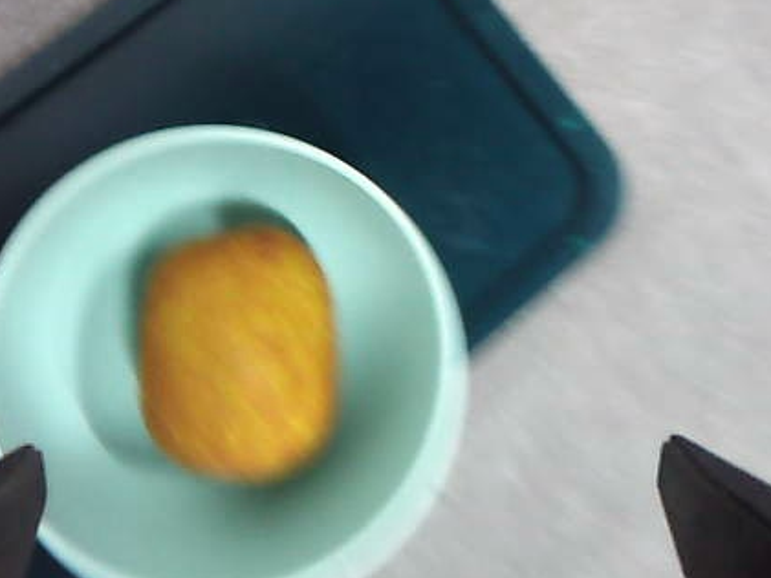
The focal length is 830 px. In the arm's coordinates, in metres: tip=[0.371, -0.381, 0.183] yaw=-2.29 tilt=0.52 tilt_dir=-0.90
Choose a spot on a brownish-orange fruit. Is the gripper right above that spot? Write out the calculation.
Brownish-orange fruit: pixel (238, 364)
Where the gripper would land: (320, 429)
Gap right in the picture ~ -0.024 m
Gap up in the picture ~ 0.018 m
Picture right, in the arm's axes = (cos(yaw), sin(yaw)) = (cos(-2.29), sin(-2.29)) = (-0.659, -0.752)
Picture up, in the arm's axes = (-sin(yaw), cos(yaw)) = (0.752, -0.659)
Move = gap right * picture right + gap up * picture up = -0.024 * (-0.659, -0.752) + 0.018 * (0.752, -0.659) = (0.029, 0.006) m
Target = tip + move = (0.371, -0.381) + (0.029, 0.006) = (0.400, -0.375) m
Length of the move = sqrt(0.029**2 + 0.006**2) = 0.030 m
Lined up (within 0.02 m)? 0.030 >= 0.02, so no
